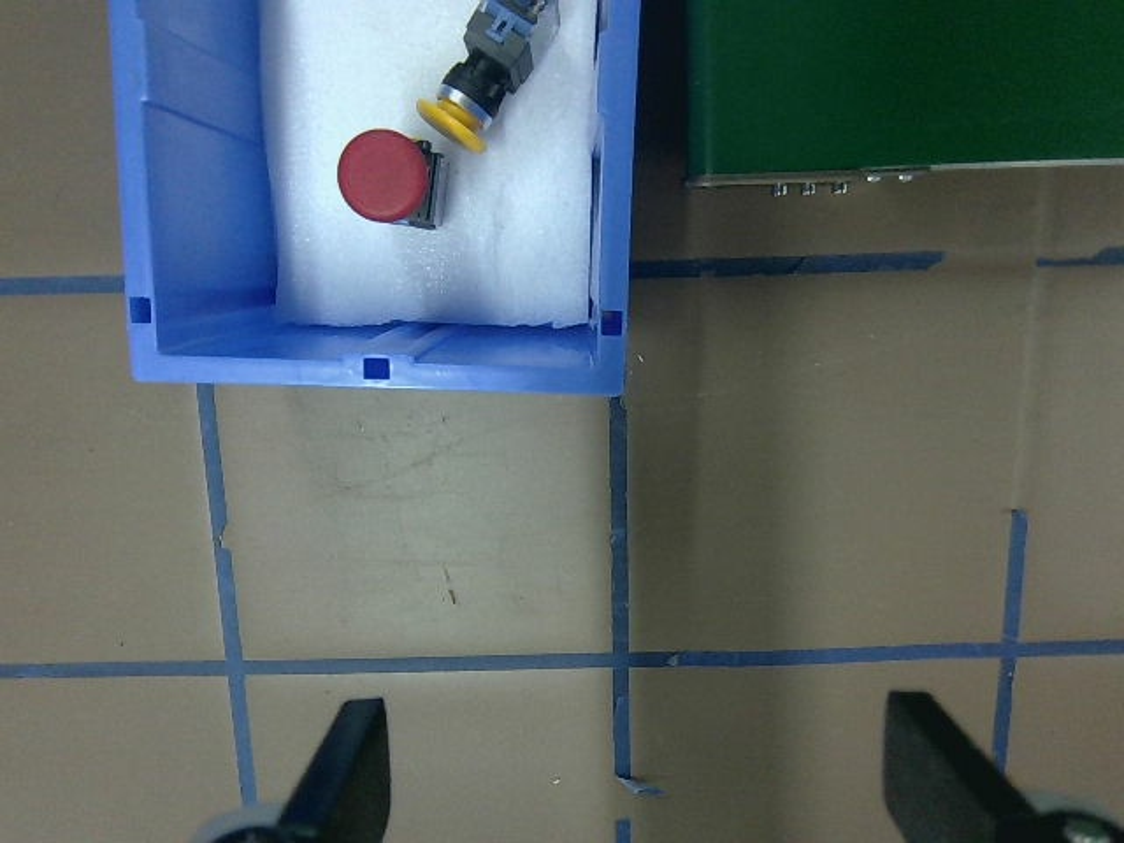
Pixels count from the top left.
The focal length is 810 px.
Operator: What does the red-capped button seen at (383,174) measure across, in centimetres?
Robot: 3.7 cm.
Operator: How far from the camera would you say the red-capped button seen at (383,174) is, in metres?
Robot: 0.342 m.
